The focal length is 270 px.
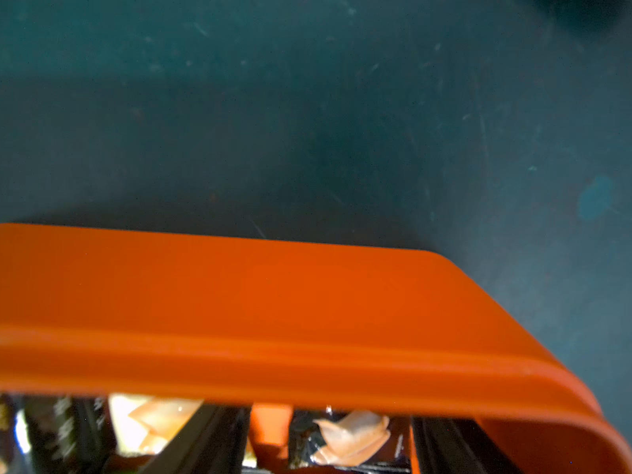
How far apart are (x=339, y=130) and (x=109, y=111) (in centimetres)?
7.5

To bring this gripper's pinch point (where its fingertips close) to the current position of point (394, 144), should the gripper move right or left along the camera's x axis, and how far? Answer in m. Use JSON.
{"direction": "right", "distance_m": 0.025}

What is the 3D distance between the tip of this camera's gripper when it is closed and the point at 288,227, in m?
0.054

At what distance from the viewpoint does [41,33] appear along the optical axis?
0.270 feet

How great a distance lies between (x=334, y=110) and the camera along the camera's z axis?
0.282 feet

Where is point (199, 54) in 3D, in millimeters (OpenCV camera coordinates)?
(-36, -53, 83)

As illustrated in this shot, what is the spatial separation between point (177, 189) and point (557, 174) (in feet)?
0.433

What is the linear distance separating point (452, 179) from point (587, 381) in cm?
10.5

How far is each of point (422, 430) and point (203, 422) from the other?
66mm

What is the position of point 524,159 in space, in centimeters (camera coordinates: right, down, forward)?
(7.1, -2.5, 8.9)

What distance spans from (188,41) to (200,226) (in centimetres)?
5.5

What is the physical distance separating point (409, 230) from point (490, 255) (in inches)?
1.27

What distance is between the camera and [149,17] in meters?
0.081

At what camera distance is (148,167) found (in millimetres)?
91

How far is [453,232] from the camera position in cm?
9.6

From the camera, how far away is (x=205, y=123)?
0.087 metres

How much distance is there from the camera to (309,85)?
0.277ft

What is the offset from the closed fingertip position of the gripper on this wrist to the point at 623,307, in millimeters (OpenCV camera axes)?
(120, -23, 8)

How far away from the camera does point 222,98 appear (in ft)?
0.281

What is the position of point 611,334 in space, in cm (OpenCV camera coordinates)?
(12.0, 3.7, 10.7)

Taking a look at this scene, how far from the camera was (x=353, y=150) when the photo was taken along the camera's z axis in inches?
3.50
